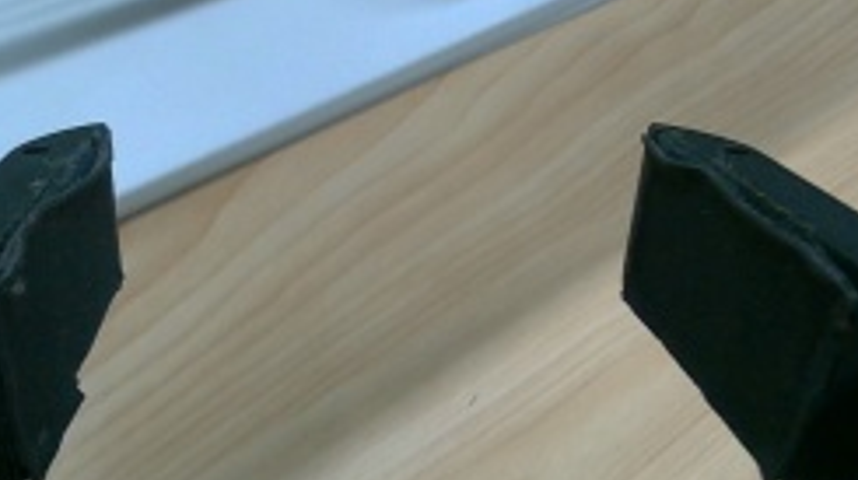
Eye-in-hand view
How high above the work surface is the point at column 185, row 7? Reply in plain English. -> Measured up from the work surface, the point at column 185, row 7 is at 15 mm.
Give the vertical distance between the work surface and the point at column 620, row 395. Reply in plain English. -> Relative to the work surface, the height of the point at column 620, row 395 is 0 mm.
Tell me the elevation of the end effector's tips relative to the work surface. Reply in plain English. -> To bring its tips level with the work surface, the hand must descend 113 mm.
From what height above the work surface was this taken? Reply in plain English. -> The camera is 191 mm above the work surface.
